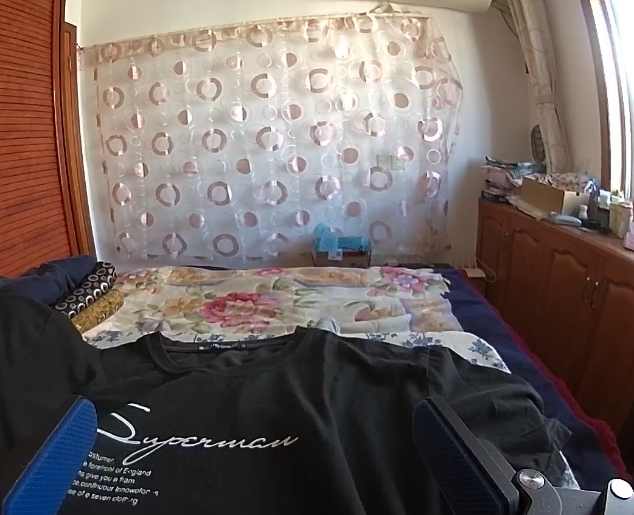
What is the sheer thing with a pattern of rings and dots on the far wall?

It is a sheer curtain.

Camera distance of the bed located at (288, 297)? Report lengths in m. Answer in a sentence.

It's 1.29 m away.

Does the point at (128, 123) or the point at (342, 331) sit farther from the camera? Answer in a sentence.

I think the point at (128, 123).

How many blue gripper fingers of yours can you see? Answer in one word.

Two

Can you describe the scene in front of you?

I'm in a bedroom, facing a bed with a black T-shirt laid out on it and floral bedding behind. A sheer curtain with a circle pattern hangs on the far wall. A wooden cabinet with assorted items on top stands on the right near a window, and there is a slatted wooden door on the left.

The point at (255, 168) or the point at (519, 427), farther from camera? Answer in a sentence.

The point at (255, 168), it's more distant.

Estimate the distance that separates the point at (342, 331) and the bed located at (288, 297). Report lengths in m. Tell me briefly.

Around 0.29 m.

